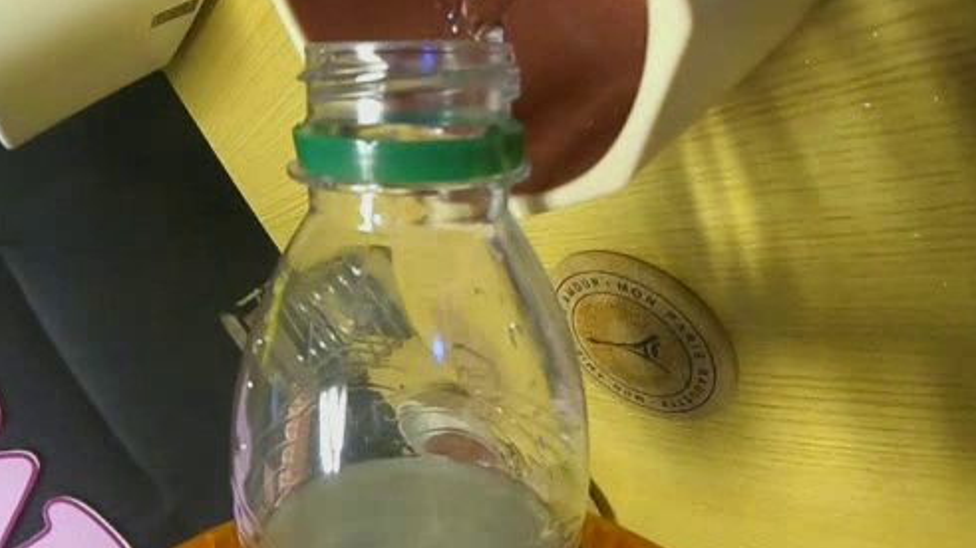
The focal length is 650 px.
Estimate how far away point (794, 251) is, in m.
0.179
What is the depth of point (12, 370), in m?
0.534
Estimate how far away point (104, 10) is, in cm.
30.6
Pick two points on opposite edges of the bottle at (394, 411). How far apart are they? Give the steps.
True span: about 5.3 cm
Opposite edges: (237, 411), (583, 411)
Apparent span = 583 - 237 = 346 px
